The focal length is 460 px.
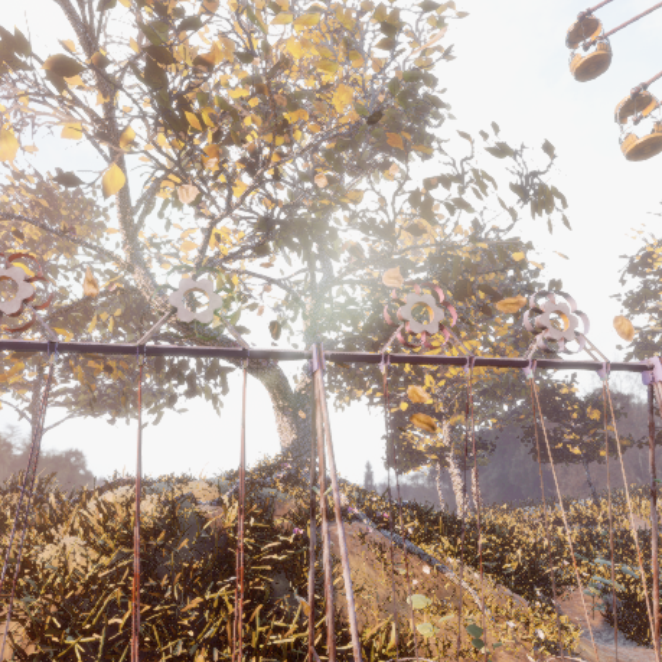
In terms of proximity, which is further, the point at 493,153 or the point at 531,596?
the point at 493,153

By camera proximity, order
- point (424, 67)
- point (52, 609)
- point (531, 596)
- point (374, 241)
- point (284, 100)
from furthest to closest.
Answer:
point (374, 241)
point (424, 67)
point (531, 596)
point (284, 100)
point (52, 609)

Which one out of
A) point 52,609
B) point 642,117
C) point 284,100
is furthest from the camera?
point 642,117

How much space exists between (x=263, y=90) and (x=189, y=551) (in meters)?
15.1

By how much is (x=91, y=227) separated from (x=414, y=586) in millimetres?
39455

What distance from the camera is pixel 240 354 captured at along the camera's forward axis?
6346 mm

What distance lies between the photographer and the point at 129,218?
61.9 ft

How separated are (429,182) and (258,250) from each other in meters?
8.04

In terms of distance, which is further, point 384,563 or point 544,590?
point 544,590

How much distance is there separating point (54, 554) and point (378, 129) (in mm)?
17179

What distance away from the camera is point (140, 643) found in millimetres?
9168

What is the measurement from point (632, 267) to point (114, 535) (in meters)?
73.4

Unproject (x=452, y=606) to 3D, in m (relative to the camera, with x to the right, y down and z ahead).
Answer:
(3.15, 7.33, 12.16)

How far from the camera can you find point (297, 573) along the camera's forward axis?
1170 cm

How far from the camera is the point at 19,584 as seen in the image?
10341mm

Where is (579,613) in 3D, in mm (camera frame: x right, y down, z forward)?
(8691, 10093, 16801)

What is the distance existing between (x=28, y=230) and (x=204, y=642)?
130 ft

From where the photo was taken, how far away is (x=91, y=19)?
1580cm

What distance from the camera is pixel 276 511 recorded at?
1554 cm

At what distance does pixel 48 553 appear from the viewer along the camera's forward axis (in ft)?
36.8

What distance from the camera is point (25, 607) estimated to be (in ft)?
27.8

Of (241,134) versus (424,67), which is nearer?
(241,134)

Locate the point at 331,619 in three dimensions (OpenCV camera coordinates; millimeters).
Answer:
(-20, 3562, 5473)
